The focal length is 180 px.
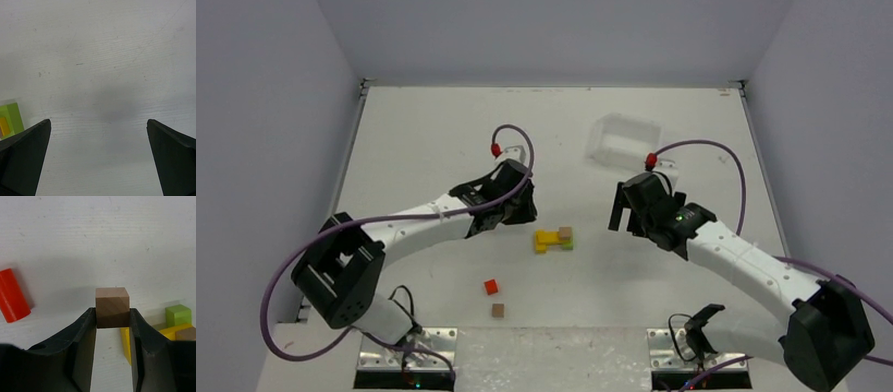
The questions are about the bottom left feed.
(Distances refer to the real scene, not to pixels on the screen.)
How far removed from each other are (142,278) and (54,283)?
106 millimetres

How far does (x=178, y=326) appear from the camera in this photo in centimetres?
21.8

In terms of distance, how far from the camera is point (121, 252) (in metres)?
0.21

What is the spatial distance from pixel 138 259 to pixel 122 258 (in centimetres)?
2.1

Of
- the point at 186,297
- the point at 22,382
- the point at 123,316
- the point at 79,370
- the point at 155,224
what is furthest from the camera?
the point at 186,297

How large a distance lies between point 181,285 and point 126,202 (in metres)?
0.13

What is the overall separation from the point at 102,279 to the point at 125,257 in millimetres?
38

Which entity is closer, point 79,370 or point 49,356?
point 49,356

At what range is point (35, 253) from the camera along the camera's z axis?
0.20m

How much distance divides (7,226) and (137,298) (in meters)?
0.16

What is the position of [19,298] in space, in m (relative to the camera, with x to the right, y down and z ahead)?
(-0.077, 0.004, 0.192)

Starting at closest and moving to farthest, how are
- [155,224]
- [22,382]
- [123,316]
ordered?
[22,382], [123,316], [155,224]

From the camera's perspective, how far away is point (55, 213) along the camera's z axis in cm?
19.6

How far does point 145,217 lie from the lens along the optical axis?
0.21 meters

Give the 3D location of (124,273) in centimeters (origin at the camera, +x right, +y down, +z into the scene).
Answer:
(3.2, -2.5, 22.1)

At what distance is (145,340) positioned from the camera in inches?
3.14

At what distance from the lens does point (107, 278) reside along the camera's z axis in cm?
21.9

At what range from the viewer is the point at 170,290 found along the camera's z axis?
0.24 m

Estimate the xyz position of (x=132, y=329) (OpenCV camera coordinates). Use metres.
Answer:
(0.019, 0.019, 0.097)

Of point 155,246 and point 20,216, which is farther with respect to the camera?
point 155,246

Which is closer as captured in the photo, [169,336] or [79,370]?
[79,370]

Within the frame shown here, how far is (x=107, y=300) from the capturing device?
0.14m

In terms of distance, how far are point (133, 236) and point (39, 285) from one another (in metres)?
0.12
